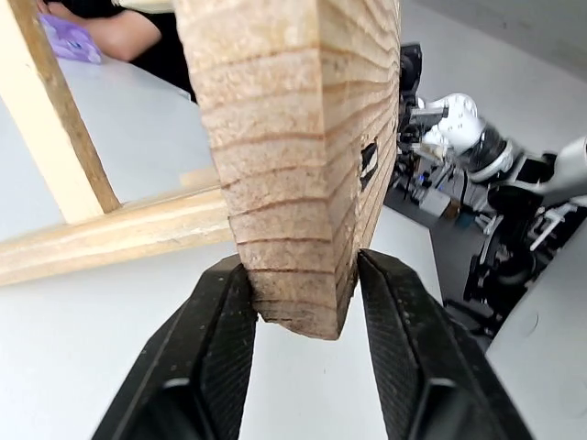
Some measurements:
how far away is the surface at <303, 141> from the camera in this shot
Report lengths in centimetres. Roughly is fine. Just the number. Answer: 6
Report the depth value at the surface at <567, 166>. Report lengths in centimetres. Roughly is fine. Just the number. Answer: 32
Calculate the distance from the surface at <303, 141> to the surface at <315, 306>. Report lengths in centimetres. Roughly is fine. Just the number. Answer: 4
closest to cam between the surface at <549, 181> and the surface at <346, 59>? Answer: surface at <346, 59>
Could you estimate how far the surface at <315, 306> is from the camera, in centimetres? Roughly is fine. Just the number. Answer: 8
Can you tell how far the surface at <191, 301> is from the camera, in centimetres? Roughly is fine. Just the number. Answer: 7
